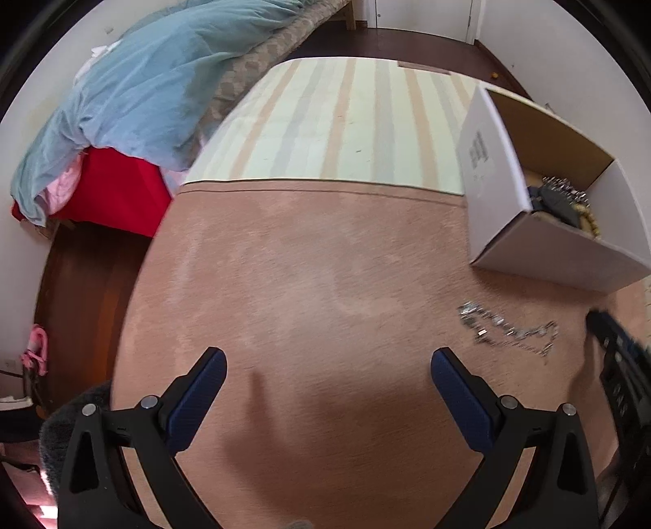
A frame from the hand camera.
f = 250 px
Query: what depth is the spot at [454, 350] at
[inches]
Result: 5.2 inches.
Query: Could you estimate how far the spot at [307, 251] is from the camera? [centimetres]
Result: 16.4 centimetres.
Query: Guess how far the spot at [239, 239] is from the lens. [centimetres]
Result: 17.3 centimetres.
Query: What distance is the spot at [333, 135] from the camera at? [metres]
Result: 0.199 metres.
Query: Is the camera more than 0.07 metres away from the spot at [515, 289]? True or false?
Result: True.
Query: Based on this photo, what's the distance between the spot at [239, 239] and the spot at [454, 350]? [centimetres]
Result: 16.4 centimetres.
